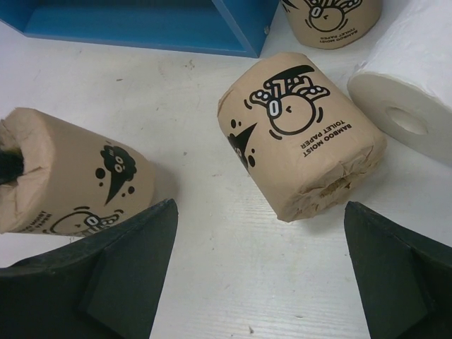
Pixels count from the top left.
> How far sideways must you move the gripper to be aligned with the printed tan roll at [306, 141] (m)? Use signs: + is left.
-0.032
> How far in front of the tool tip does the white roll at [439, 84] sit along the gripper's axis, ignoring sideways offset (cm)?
7.8
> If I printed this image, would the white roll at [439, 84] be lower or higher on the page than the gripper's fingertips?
higher
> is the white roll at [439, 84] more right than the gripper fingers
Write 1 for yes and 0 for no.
1
